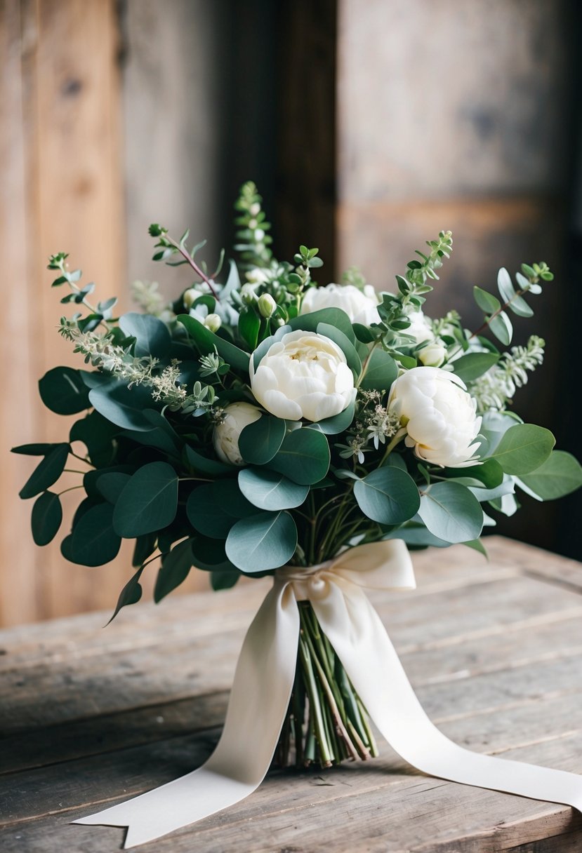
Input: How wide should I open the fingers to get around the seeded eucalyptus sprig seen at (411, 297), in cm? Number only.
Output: 3.0
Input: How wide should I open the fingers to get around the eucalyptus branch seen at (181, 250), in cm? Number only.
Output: 3.3
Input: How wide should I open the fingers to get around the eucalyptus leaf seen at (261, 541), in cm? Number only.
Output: 5.5
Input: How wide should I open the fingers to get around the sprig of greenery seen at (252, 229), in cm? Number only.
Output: 2.9
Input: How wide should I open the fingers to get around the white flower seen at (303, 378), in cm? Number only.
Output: 7.4
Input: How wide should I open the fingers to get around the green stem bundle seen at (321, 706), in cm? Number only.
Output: 6.0
